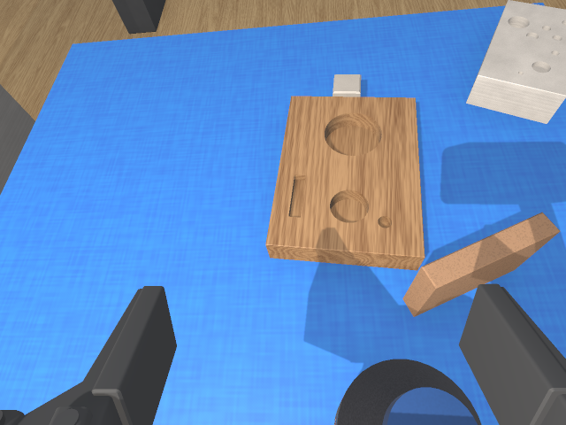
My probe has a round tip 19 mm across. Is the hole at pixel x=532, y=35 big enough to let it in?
No
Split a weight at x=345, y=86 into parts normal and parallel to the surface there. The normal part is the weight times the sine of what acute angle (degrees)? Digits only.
90
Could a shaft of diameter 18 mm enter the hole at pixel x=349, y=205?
Yes
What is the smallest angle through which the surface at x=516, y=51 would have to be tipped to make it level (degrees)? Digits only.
0
